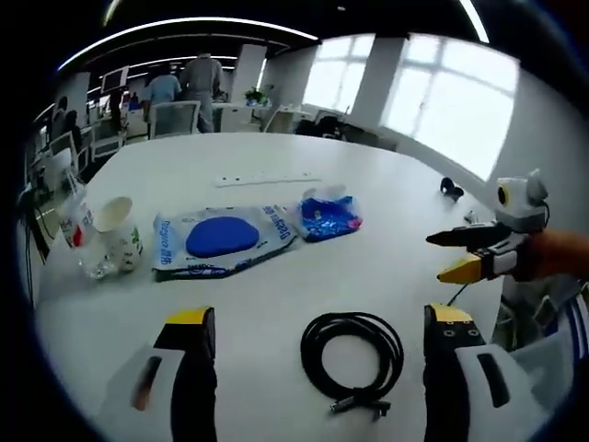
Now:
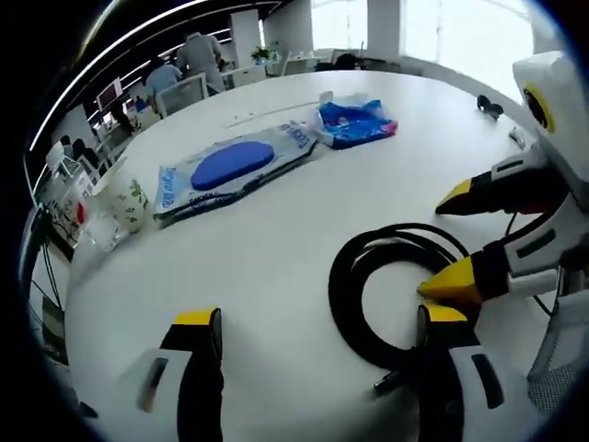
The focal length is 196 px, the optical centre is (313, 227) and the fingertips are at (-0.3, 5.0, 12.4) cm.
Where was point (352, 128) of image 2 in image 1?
[325, 223]
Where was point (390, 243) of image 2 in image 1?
[347, 324]
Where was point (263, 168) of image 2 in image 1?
[250, 252]
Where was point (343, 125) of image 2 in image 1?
[318, 219]
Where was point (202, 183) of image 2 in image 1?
[197, 250]
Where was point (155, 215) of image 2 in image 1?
[153, 269]
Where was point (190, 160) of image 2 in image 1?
[184, 218]
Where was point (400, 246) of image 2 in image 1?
[354, 326]
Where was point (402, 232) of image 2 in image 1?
[356, 318]
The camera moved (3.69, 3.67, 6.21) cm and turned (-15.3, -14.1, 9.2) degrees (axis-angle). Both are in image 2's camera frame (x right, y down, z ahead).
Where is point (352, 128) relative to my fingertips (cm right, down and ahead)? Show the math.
Match in image 1: (325, 223)
Lens distortion: too large to triangulate
Depth ≈ 25.7 cm
Right of the camera ≈ 5.8 cm
Down from the camera ≈ -14.6 cm
Offset = (right, down, depth) − fingertips = (5.8, -14.6, 25.7) − (-0.3, 5.0, 12.4) = (6.1, -19.6, 13.3) cm
Is that point where the fingertips would close? no
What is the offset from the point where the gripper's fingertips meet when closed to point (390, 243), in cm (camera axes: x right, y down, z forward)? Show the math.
Match in image 1: (347, 324)
Lens distortion: too large to triangulate
Depth ≈ 14.8 cm
Right of the camera ≈ 6.2 cm
Down from the camera ≈ 1.3 cm
Offset = (right, down, depth) − fingertips = (6.2, 1.3, 14.8) − (-0.3, 5.0, 12.4) = (6.5, -3.7, 2.4) cm
Is that point where the fingertips would close? no
